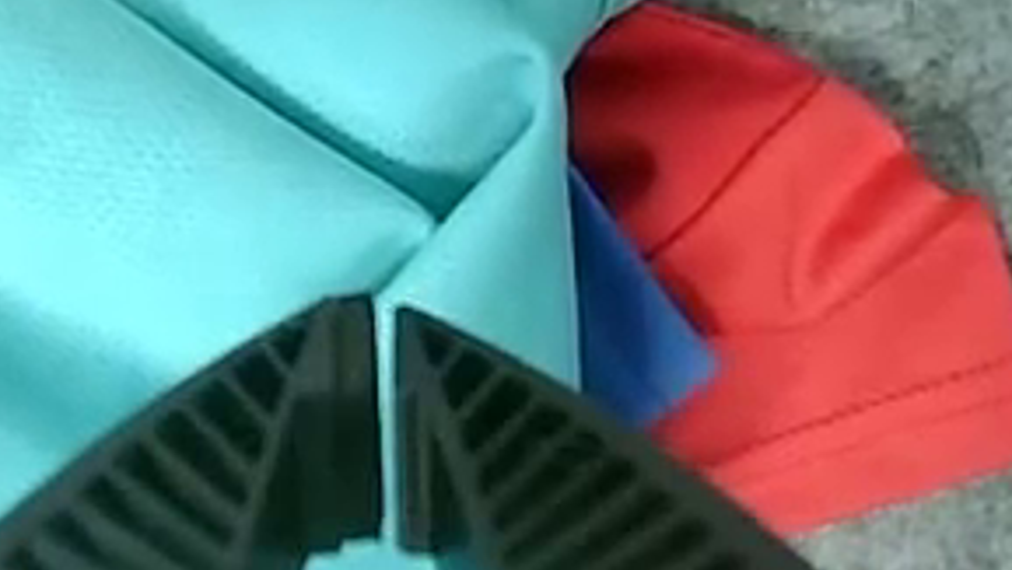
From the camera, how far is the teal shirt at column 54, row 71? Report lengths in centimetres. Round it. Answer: Estimated at 17cm.
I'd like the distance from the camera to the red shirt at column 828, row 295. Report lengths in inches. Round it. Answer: Depth: 10in.
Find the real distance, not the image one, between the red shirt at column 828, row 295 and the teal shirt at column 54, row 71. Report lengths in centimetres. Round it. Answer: Approximately 13cm.
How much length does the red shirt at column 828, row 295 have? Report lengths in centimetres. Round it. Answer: Maybe 8cm.
